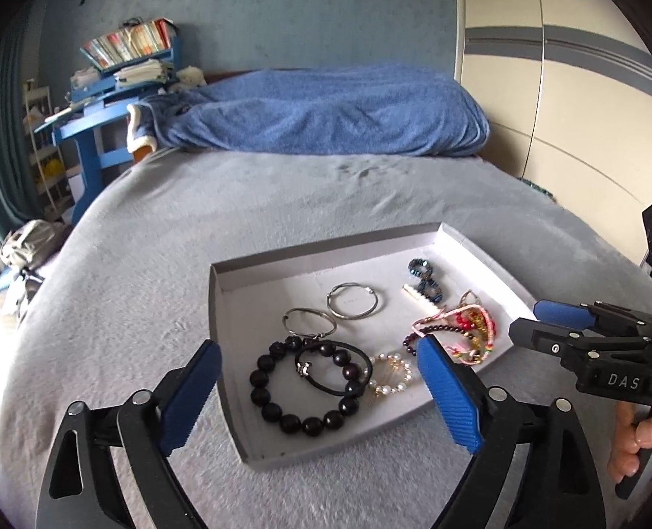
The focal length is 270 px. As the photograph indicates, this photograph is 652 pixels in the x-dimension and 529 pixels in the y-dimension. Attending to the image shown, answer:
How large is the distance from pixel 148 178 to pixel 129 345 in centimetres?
49.8

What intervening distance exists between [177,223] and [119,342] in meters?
0.24

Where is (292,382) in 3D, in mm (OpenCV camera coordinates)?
(-25, 88, 184)

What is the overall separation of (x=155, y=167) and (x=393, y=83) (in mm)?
937

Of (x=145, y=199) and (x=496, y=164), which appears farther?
(x=496, y=164)

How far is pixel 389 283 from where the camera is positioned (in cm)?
28.2

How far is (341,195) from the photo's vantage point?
48.2 cm

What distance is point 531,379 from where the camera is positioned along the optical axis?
17.6 centimetres

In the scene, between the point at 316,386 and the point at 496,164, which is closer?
the point at 316,386

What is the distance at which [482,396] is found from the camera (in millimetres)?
68

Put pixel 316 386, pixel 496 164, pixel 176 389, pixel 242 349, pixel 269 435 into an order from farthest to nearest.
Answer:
pixel 496 164 > pixel 242 349 > pixel 316 386 > pixel 269 435 > pixel 176 389

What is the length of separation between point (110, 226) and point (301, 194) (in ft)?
1.19

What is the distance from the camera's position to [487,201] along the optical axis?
541 mm

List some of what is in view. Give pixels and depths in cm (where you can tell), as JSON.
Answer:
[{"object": "blue blanket", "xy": [329, 110], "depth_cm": 81.1}, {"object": "black cord", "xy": [332, 365]}, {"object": "blue shelf", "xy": [104, 97]}, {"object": "grey bed", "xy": [156, 260], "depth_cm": 29.9}]

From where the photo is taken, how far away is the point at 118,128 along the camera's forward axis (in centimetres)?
118.3

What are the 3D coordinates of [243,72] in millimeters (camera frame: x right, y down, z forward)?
(-487, -1153, 1230)

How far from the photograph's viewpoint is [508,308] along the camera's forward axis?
24.5cm

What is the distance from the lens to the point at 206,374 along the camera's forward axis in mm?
91
